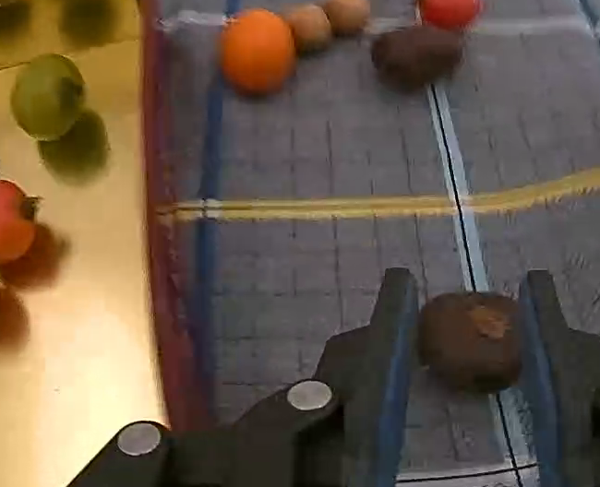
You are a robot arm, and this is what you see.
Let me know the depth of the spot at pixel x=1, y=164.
about 0.25 m

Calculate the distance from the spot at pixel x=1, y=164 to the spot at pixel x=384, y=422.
about 0.24 m

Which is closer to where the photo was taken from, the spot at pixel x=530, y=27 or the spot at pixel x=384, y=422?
the spot at pixel x=384, y=422

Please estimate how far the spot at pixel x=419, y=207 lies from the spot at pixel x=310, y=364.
about 0.08 m

